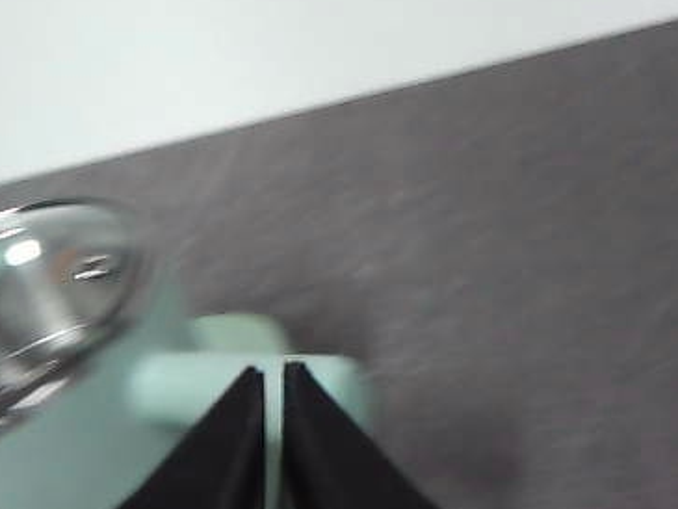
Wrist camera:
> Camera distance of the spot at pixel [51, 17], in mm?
Approx. 760 mm
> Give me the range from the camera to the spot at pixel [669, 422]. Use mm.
Approx. 375 mm
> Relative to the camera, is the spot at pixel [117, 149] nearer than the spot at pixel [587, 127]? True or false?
False
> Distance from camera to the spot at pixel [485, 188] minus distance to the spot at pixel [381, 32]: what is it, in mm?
Approx. -165 mm
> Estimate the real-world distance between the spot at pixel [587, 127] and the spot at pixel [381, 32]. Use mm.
Approx. 220 mm
